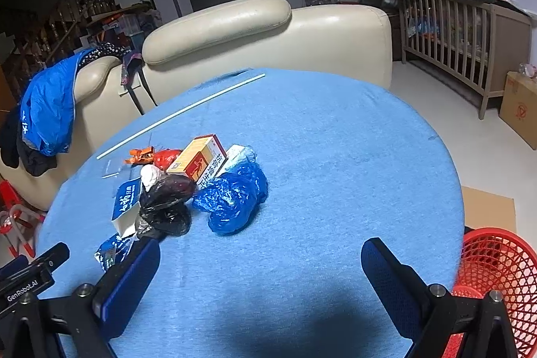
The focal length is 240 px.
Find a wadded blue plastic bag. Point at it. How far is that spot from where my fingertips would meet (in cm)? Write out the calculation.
Where the fingertips would meet: at (260, 233), depth: about 12.9 cm
Wadded blue plastic bag: at (231, 197), depth: about 27.6 cm
Ahead = object depth - fingertip depth = 27.6 - 12.9 = 14.7 cm
Right of the fingertips: about -3.2 cm
Down from the fingertips: about -0.1 cm
Distance = sqrt(ahead^2 + right^2 + down^2) = sqrt(14.7^2 + (-3.2)^2 + (-0.1)^2) = 15.0 cm
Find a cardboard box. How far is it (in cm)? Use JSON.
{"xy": [203, 158], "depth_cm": 34.6}
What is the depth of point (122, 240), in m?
0.312
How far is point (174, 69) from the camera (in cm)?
76.9
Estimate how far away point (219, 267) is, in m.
0.266
